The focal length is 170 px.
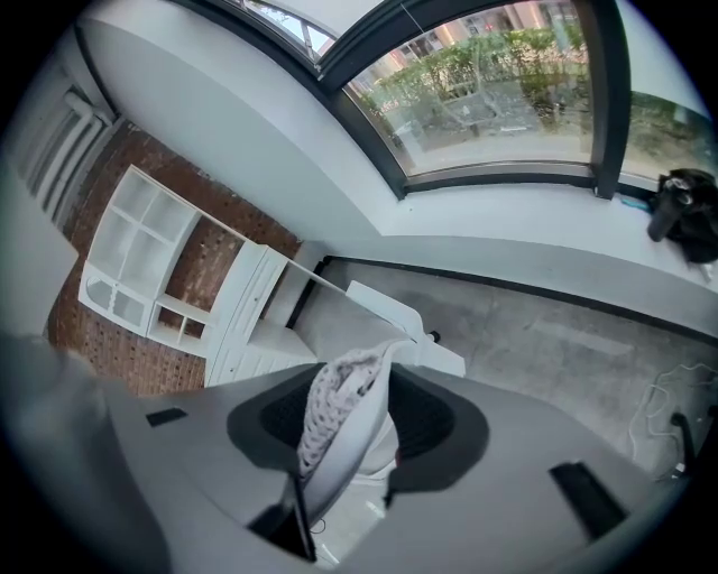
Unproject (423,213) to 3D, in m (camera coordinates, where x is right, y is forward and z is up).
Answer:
(0.289, 0.719, 0.324)

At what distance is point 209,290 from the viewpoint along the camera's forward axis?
1180mm

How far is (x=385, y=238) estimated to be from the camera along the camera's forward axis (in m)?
0.85

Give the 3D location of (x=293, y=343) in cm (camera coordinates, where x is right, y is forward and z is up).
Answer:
(-57.4, 135.5, -51.1)

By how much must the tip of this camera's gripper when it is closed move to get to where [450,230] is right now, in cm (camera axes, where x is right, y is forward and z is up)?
(35.2, 48.5, 25.9)

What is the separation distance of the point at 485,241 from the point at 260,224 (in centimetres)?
165.2

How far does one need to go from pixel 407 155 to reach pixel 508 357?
114.1cm

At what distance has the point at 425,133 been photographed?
639 millimetres

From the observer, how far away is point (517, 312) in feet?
2.02

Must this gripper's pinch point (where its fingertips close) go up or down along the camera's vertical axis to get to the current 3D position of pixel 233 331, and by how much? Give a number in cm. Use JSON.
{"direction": "down", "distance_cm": 22.5}

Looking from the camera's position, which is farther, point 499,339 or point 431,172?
point 431,172

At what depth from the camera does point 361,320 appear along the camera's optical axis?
3.924 ft

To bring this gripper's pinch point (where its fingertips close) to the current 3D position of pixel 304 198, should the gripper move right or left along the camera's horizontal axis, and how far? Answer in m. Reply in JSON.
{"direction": "left", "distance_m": 0.292}

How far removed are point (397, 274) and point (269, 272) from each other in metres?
0.83

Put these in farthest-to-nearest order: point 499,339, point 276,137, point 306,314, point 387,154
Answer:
point 306,314
point 387,154
point 499,339
point 276,137

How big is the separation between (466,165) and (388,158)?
370 millimetres

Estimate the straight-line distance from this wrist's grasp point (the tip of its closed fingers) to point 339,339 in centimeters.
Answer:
121.9

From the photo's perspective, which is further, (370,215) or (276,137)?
(370,215)

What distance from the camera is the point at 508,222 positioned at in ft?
1.46

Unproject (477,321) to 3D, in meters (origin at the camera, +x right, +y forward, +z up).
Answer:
(0.573, 0.728, -0.182)

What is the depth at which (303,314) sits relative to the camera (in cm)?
169.9

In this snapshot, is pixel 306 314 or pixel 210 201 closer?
pixel 210 201

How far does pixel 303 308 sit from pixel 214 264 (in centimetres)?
95.1

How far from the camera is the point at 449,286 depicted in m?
0.89

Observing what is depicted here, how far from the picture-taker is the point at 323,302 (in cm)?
156.4

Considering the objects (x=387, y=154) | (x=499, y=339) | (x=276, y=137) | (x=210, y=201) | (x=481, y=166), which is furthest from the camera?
(x=210, y=201)

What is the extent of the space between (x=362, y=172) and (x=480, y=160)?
0.54m
